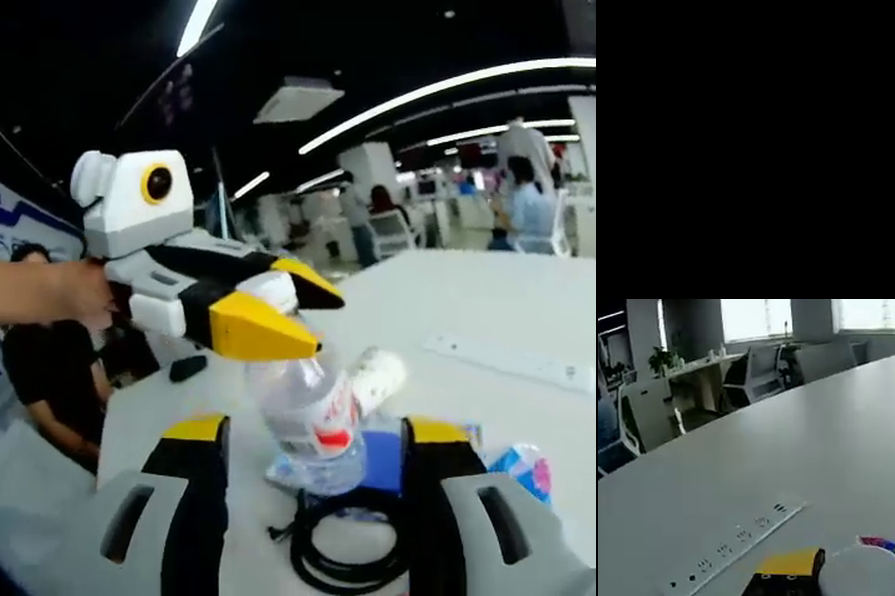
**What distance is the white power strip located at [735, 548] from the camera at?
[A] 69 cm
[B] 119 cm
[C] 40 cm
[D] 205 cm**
[C] 40 cm

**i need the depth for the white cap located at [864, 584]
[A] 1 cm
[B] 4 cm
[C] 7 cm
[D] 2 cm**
[C] 7 cm

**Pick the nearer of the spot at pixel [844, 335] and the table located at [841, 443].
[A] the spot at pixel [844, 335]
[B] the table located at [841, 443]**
[B] the table located at [841, 443]

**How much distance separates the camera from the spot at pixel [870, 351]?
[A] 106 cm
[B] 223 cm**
[B] 223 cm

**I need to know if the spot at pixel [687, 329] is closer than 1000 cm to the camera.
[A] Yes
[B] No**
[A] Yes

